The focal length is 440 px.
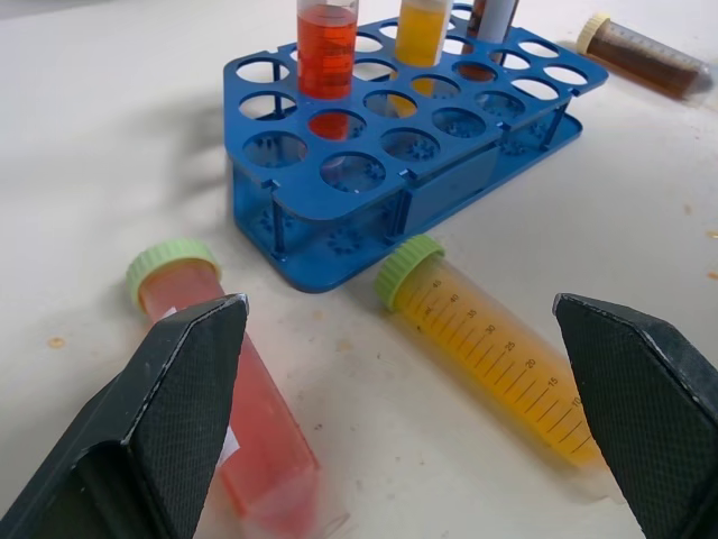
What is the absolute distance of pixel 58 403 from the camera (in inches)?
6.18

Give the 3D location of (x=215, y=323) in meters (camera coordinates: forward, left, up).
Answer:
(0.084, 0.027, -0.010)

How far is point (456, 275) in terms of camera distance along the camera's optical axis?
0.591 feet

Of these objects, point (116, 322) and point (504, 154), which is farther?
point (504, 154)

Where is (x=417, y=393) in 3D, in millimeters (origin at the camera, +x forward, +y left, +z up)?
(174, -22, -48)

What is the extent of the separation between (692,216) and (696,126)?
0.391ft

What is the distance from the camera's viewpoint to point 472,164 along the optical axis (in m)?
0.230

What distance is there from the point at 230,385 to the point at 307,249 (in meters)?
0.123

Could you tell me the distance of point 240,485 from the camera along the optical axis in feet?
0.416

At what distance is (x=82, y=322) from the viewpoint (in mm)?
179

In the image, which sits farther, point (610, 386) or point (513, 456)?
point (513, 456)

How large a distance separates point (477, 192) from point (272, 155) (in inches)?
4.62

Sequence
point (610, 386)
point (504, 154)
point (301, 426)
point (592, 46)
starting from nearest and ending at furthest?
point (610, 386) < point (301, 426) < point (504, 154) < point (592, 46)

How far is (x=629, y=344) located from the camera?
74 millimetres

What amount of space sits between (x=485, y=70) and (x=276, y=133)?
14.8cm

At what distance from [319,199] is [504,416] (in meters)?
0.110

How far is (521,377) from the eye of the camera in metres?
0.156

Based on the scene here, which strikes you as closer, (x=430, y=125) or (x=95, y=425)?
(x=95, y=425)

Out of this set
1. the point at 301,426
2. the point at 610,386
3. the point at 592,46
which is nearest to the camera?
the point at 610,386

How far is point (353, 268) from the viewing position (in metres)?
0.206

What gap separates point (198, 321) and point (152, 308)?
0.316 feet

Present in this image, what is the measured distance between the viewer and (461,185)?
238 mm

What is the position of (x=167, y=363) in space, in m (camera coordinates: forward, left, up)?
(0.066, 0.029, -0.014)
